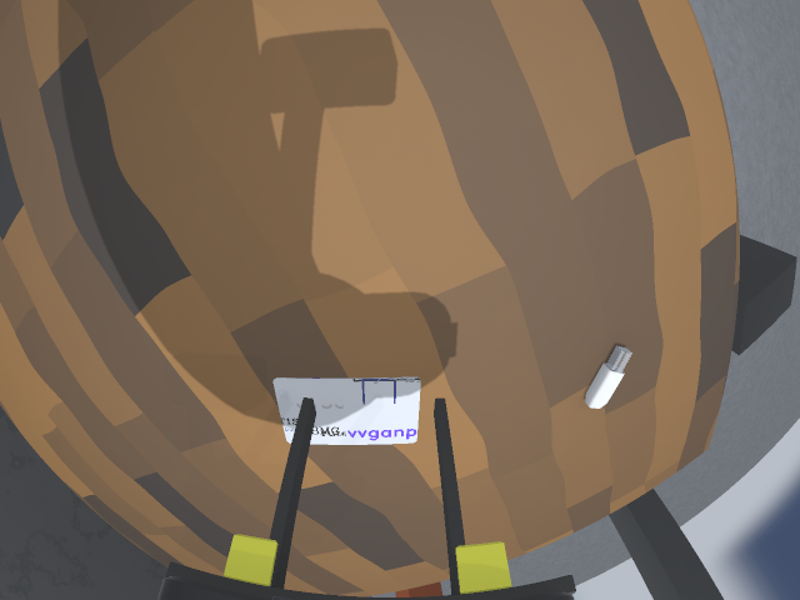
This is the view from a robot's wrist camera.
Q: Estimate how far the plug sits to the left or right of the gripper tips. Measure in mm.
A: right: 148
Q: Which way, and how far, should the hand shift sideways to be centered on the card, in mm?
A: left: 17
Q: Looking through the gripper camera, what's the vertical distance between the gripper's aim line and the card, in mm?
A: down: 51
